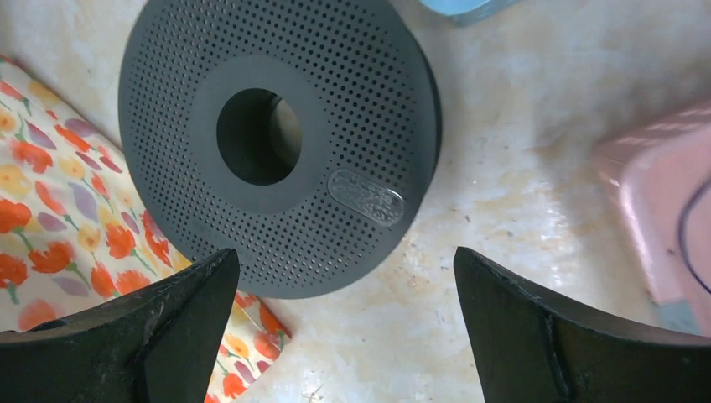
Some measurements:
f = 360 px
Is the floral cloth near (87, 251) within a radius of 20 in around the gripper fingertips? Yes
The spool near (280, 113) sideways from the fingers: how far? 2.0 in left
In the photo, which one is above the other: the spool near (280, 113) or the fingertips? The spool near (280, 113)
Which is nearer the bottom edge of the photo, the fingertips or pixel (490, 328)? Pixel (490, 328)
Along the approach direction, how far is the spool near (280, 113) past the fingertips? About 5.7 in
